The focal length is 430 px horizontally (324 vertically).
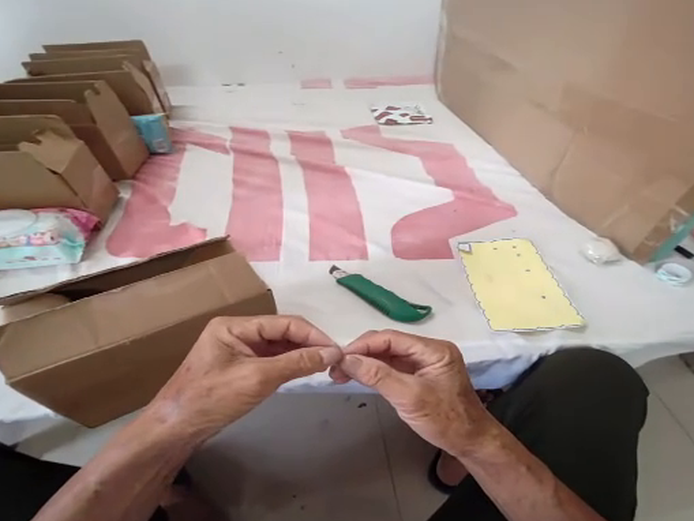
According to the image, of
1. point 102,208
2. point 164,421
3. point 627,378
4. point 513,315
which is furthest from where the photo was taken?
point 102,208

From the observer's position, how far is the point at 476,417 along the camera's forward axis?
0.292m

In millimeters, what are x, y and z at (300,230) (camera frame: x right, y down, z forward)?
(-71, -64, 676)

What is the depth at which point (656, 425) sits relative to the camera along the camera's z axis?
2.868 feet

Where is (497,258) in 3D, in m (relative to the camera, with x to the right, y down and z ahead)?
(0.218, -0.005, 0.606)

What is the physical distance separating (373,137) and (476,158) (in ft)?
0.753

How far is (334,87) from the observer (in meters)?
1.178

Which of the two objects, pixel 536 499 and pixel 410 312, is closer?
pixel 536 499

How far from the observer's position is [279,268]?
0.610 meters

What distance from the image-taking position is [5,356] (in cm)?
34.0

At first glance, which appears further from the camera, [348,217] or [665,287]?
[348,217]

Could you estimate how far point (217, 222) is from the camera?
2.293ft

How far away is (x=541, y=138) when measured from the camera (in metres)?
0.674

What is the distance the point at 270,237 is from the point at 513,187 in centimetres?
43.5

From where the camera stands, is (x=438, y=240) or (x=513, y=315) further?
(x=438, y=240)

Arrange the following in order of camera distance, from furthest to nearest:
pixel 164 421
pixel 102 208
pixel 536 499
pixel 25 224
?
pixel 102 208
pixel 25 224
pixel 536 499
pixel 164 421

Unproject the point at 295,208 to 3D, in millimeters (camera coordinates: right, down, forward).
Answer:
(-84, -116, 720)

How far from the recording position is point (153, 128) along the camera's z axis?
2.739 feet

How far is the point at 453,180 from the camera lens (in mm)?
764

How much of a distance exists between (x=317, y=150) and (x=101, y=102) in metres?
0.373

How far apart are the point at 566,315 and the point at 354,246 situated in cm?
30.9

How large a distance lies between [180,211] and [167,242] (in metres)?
0.095

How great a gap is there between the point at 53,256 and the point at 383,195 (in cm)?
49.8
